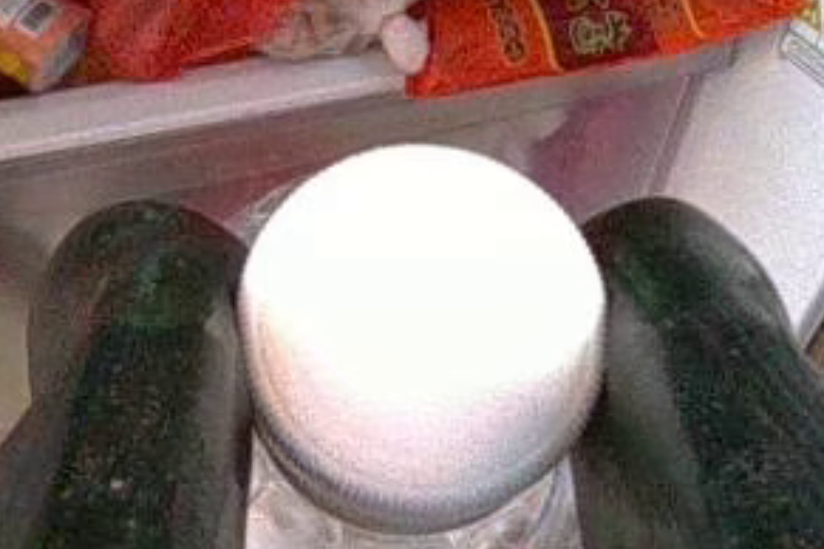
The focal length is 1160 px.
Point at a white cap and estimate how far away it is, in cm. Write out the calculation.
Pixel: (417, 290)
Edge pixels: (420, 145), (420, 530)
Apparent size = 530 - 145 = 385 px
True size ≈ 2.9 cm
Distance = focal length × true size / apparent size = 1160 × 2.9 / 385 = 8.7 cm
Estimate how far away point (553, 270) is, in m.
0.086
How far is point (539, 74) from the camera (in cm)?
54.6
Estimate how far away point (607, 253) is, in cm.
9.2
